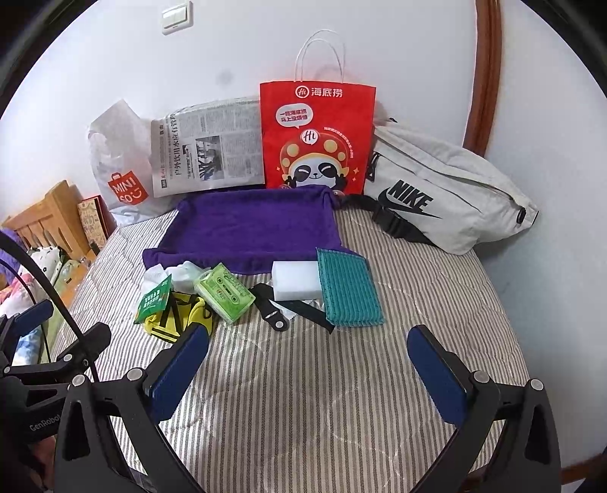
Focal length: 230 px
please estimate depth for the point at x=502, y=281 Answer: about 0.456 metres
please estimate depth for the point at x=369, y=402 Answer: about 0.237 metres
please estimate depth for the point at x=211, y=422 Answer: about 0.211 metres
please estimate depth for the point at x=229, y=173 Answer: about 0.486 metres
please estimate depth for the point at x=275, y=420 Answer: about 0.221 metres
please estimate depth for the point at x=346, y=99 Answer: about 0.379 metres
